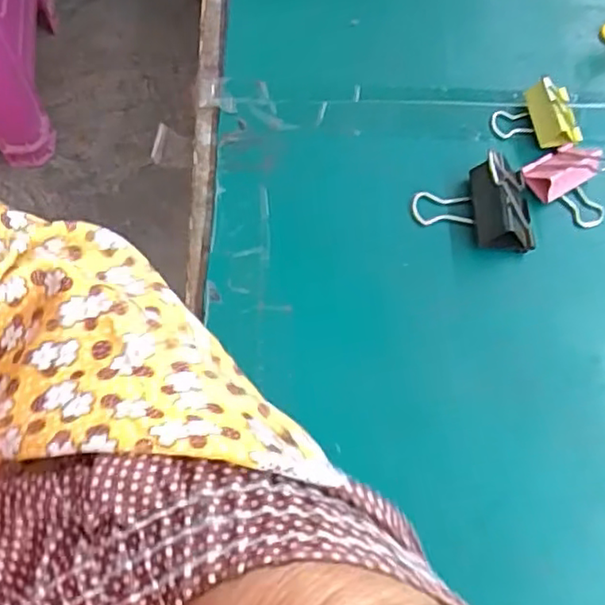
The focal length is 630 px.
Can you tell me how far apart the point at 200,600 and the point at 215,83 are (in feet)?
0.854

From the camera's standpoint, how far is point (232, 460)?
0.490ft

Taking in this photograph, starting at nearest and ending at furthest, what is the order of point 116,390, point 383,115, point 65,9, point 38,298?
point 116,390 → point 38,298 → point 383,115 → point 65,9

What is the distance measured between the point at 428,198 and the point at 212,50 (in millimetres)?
140

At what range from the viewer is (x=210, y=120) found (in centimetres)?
31.7

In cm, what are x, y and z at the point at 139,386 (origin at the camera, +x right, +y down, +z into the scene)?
(-4.3, 2.2, 16.4)

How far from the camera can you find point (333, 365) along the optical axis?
0.275 meters

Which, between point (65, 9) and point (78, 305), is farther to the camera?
point (65, 9)

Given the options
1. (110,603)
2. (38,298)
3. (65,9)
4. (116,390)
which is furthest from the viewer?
(65,9)

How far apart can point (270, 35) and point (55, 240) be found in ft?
0.661

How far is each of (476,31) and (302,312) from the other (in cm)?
19.0

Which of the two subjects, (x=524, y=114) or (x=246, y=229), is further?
(x=524, y=114)

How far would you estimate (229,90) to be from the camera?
1.060 feet

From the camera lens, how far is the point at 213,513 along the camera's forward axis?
14.4 centimetres

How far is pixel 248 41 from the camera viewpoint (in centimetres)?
34.8

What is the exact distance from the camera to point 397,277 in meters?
0.293

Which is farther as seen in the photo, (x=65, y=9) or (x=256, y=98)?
(x=65, y=9)

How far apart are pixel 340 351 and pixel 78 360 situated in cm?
13.2

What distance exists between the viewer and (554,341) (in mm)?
290

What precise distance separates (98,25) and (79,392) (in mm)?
1142

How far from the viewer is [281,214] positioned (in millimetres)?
298

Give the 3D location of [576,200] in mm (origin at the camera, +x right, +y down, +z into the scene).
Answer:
(131, -50, 319)

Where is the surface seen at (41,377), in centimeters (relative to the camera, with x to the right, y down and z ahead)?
(-7.3, 2.1, 17.0)
